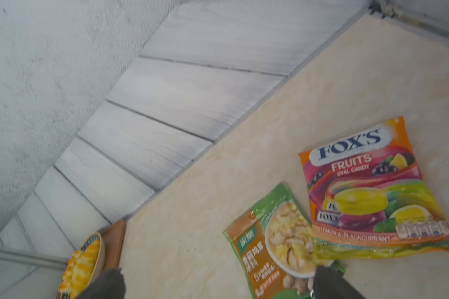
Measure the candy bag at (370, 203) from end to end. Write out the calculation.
Physical size ≈ 14.0 cm
Edges: (346, 137), (391, 257)
Size in pixels = √((391 - 346)² + (257 - 137)²) = 128 px
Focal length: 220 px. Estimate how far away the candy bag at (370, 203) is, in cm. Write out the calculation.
Distance from the camera = focal length · physical size / size in pixels = 220 · 14.0 / 128 = 24.1 cm
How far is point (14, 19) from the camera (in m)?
0.403
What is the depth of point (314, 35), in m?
0.425
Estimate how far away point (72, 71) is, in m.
0.475
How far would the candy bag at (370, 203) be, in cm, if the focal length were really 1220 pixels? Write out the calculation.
Distance from the camera = focal length · physical size / size in pixels = 1220 · 14.0 / 128 = 133.4 cm
